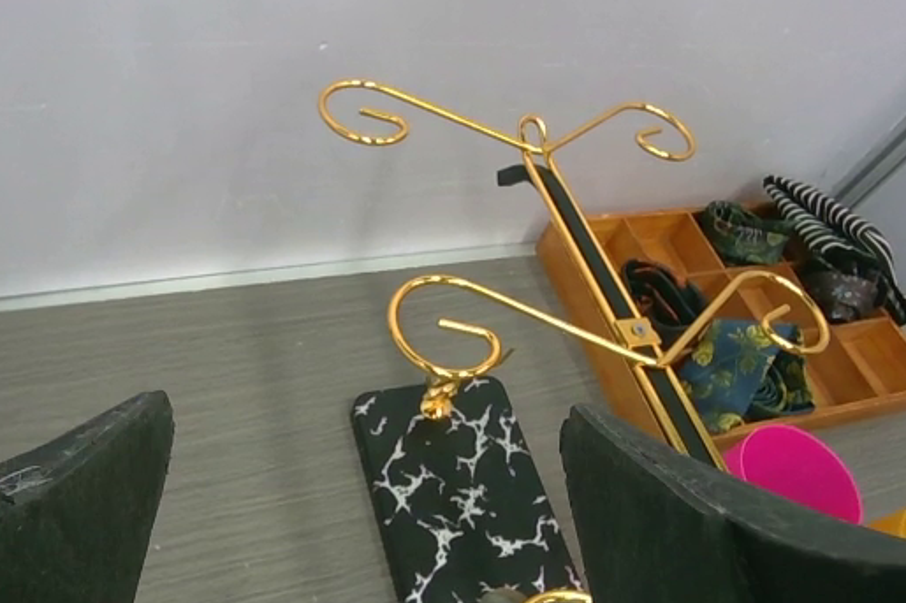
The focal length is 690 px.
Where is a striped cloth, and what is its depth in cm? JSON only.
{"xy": [841, 238], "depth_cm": 71.1}
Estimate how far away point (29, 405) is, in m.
0.54
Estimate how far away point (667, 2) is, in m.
0.55
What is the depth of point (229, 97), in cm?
50.6
